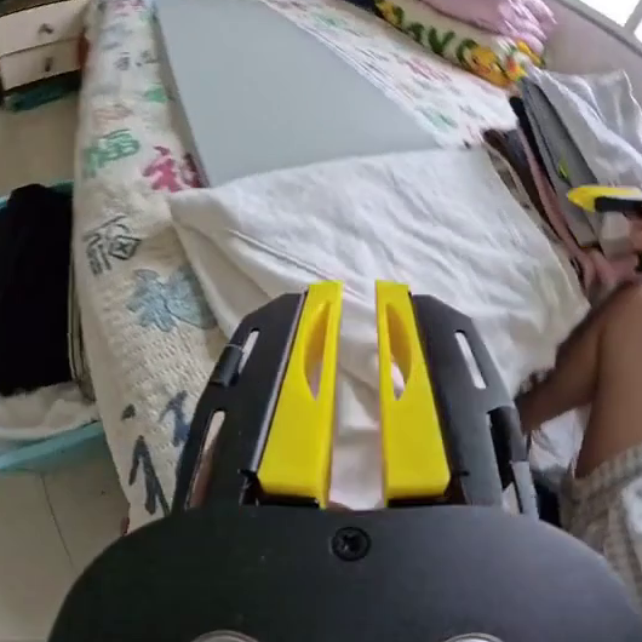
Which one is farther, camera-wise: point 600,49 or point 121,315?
point 600,49
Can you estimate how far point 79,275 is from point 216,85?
43.8 cm
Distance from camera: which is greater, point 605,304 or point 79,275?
point 605,304
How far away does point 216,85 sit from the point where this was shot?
52.1 cm
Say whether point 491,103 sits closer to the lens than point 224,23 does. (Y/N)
N
